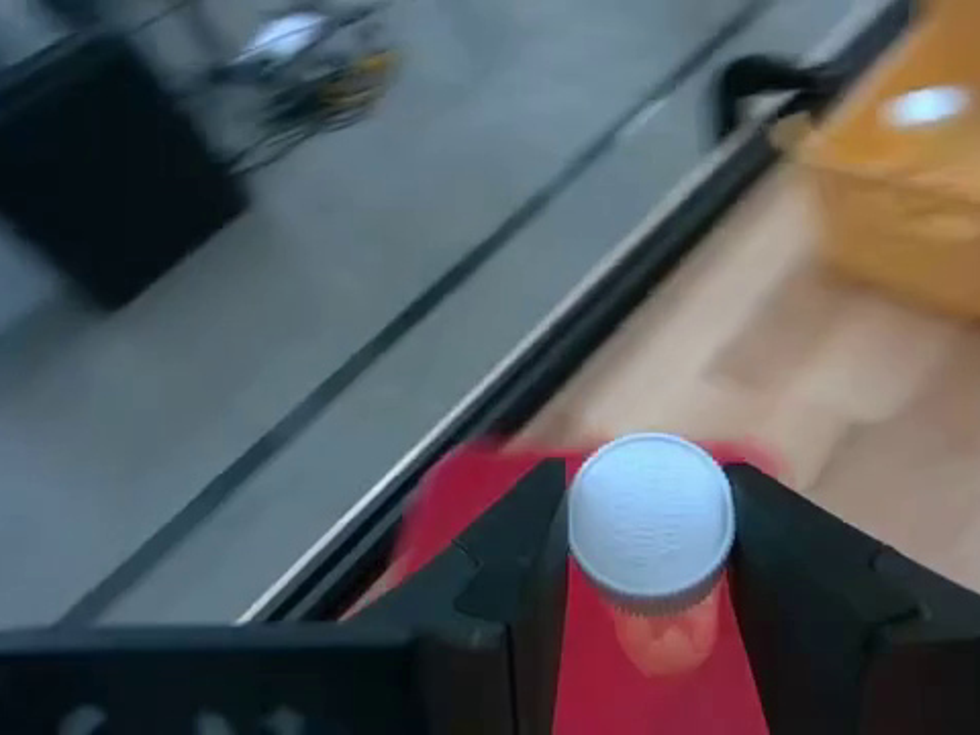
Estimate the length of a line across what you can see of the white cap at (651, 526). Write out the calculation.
Real size ≈ 2.7 cm
Opposite edges: (651, 433), (651, 613)
Size in pixels = 613 − 433 = 180 px
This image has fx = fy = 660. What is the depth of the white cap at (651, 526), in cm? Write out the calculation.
Depth = focal length × real size ÷ size in pixels = 660 × 2.7 ÷ 180 = 9.9 cm
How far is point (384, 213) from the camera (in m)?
2.00
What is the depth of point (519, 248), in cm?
173.0
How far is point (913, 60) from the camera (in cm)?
36.9
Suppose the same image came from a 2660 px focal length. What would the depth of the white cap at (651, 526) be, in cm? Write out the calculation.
Depth = focal length × real size ÷ size in pixels = 2660 × 2.7 ÷ 180 = 39.9 cm
